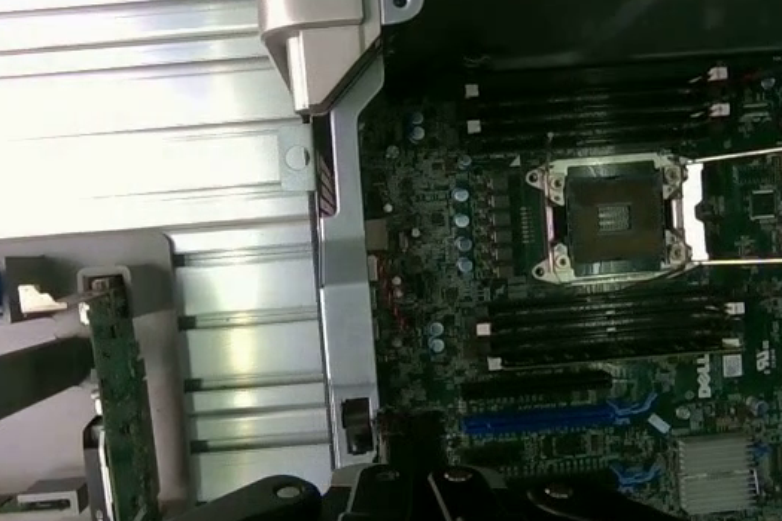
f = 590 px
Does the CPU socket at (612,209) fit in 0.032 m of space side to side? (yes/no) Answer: No
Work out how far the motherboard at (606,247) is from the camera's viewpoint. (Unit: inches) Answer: Roughly 13.7 in
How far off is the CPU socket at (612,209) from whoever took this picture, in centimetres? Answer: Roughly 34.8 cm
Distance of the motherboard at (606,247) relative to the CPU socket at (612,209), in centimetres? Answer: Roughly 2.3 cm
